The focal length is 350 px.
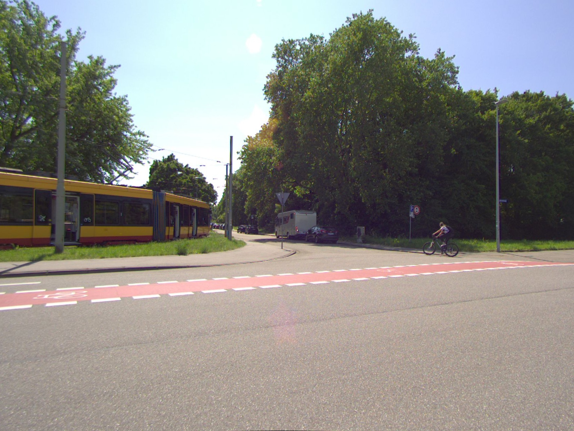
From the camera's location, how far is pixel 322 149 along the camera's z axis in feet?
110

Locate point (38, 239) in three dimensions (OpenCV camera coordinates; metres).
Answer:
(-11.04, 1.02, 15.58)

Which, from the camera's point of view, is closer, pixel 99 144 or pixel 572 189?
pixel 99 144

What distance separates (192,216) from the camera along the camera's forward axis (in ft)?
95.5

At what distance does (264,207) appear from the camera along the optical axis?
70494 millimetres

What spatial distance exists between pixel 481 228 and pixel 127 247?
3125cm

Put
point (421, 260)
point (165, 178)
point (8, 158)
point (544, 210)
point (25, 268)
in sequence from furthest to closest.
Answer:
point (165, 178) > point (544, 210) > point (8, 158) > point (421, 260) > point (25, 268)

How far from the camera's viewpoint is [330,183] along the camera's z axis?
4022 cm

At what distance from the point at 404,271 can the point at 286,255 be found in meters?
6.32

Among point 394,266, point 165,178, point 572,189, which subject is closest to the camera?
point 394,266

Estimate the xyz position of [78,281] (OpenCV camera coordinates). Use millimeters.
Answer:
(-4920, 1500, 8286)

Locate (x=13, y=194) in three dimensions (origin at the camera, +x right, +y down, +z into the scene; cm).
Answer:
(-1306, -95, 1678)

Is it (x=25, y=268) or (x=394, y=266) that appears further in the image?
(x=394, y=266)

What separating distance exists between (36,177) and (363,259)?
14.7m

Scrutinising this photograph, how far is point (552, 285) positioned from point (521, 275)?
1.89m

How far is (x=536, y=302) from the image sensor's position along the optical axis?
675 centimetres

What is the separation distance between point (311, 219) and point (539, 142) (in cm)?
2487

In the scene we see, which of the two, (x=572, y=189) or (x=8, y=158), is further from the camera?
(x=572, y=189)

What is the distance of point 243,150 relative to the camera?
35345mm

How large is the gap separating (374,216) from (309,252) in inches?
768

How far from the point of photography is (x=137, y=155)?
40901 mm

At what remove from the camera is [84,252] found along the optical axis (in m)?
13.3

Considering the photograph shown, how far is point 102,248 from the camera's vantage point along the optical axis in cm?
1527
